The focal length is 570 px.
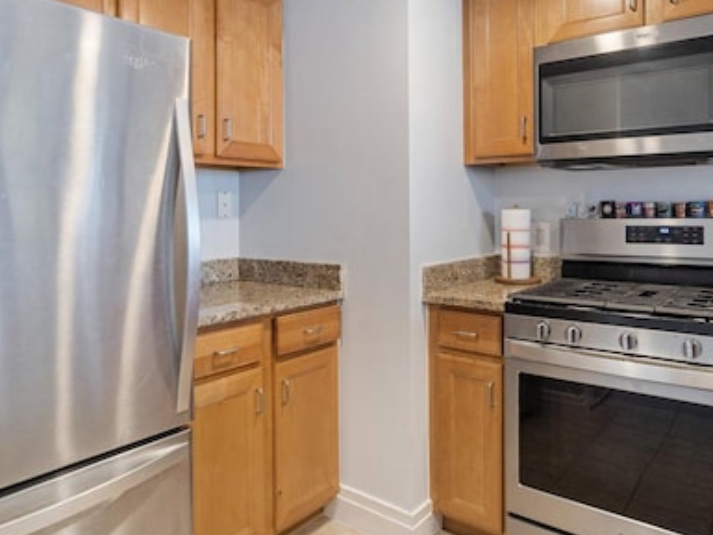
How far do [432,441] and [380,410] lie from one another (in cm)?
24

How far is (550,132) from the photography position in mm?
2144

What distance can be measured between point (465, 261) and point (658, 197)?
2.62 feet

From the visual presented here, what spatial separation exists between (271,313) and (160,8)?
3.82 feet

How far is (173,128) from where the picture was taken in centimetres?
142

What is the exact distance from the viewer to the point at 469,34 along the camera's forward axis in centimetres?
232

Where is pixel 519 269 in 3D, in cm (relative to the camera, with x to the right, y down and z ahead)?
(68, 0, 236)

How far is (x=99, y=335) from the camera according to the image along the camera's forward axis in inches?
51.9

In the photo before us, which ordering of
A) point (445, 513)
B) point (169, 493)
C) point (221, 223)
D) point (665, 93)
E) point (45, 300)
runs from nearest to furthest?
point (45, 300), point (169, 493), point (665, 93), point (445, 513), point (221, 223)

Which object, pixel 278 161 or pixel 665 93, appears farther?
pixel 278 161

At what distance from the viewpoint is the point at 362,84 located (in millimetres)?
2188

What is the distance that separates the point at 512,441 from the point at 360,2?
1.73 meters

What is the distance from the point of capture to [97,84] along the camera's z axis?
1256 mm

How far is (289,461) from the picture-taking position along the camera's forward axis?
7.10ft

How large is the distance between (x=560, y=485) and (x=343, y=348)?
0.93m

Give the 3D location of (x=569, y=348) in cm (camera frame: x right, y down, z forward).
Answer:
(68, 25, 181)

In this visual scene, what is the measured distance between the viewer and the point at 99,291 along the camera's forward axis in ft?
4.27

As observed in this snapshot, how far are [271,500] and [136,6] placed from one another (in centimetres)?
180

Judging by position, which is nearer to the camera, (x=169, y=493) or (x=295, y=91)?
(x=169, y=493)

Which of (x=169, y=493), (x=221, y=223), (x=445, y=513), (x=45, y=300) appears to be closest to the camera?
(x=45, y=300)

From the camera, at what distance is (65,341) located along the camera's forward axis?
126 centimetres

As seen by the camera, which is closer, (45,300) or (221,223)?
(45,300)

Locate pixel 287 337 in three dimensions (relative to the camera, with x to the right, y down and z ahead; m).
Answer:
(-0.25, 0.25, 2.11)
